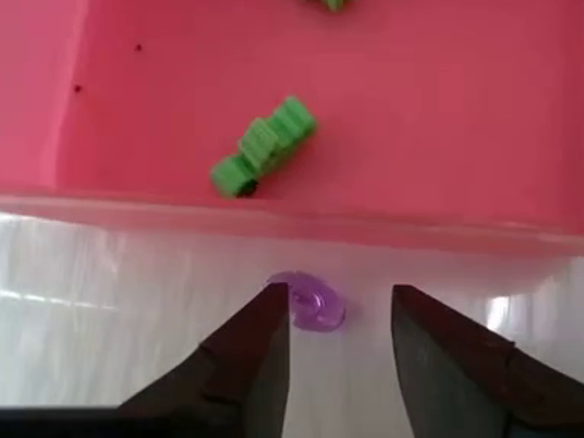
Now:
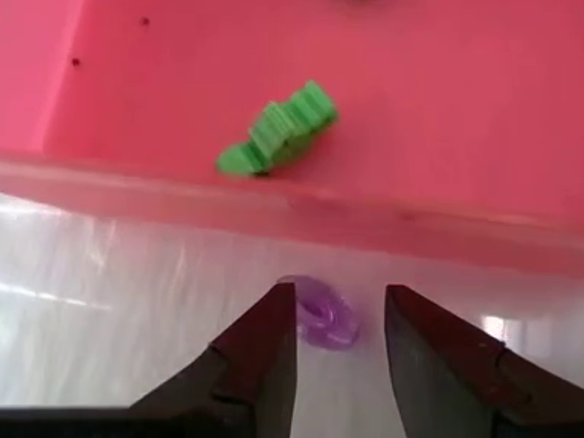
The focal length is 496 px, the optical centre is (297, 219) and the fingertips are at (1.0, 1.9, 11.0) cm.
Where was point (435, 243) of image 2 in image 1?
[406, 236]
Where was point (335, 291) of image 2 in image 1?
[325, 283]
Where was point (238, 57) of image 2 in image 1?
[225, 75]
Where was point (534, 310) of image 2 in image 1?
[501, 285]
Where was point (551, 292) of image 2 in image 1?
[515, 268]
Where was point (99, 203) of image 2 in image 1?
[109, 220]
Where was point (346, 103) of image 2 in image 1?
[325, 112]
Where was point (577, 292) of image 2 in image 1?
[538, 267]
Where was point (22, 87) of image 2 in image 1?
[31, 117]
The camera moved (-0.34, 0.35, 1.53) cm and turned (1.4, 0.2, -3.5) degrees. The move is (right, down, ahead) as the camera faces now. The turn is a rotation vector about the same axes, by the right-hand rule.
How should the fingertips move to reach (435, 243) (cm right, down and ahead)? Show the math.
In image 1: (406, 236)
Lens distortion: small
Without the rotation = (406, 236) rotated by (-1.4, -0.2, 3.5) degrees = (403, 255)
Parallax in x = 403 - 435 = -32 px
Pixels from centre = 403 - 297 = 106 px
Depth = (focal length × move right - pixels from centre × move ahead) / parallax = (496 × (-0.34) - 106 × 1.53) / (-32) = (-168.64 - 162.18) / (-32) = -330.82 / (-32) = 10.3 cm
Right of the camera = (x - centre x) × depth / focal length = (435 - 297) × 10.3 / 496 = 2.9 cm
Down from the camera = (y - centre y) × depth / focal length = (243 - 219) × 10.3 / 496 = 0.5 cm
Offset = (right, down, depth) - fingertips = (2.9, 0.5, 10.3) - (1.0, 1.9, 11.0) = (1.9, -1.4, -0.7) cm
If I closed now, would that point be between the fingertips? maybe
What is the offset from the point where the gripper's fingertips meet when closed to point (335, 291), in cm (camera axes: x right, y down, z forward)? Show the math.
In image 1: (325, 283)
Lens distortion: small
Without the rotation = (325, 283) rotated by (-1.4, -0.2, 3.5) degrees = (319, 297)
Parallax in x = 319 - 335 = -16 px
Pixels from centre = 319 - 297 = 22 px
Depth = (focal length × move right - pixels from centre × move ahead) / parallax = (496 × (-0.34) - 22 × 1.53) / (-16) = (-168.64 - 33.66) / (-16) = -202.3 / (-16) = 12.6 cm
Right of the camera = (x - centre x) × depth / focal length = (335 - 297) × 12.6 / 496 = 1.0 cm
Down from the camera = (y - centre y) × depth / focal length = (291 - 219) × 12.6 / 496 = 1.8 cm
Offset = (right, down, depth) - fingertips = (1.0, 1.8, 12.6) - (1.0, 1.9, 11.0) = (0.0, -0.1, 1.6) cm
If I closed now, would that point be between the fingertips? no
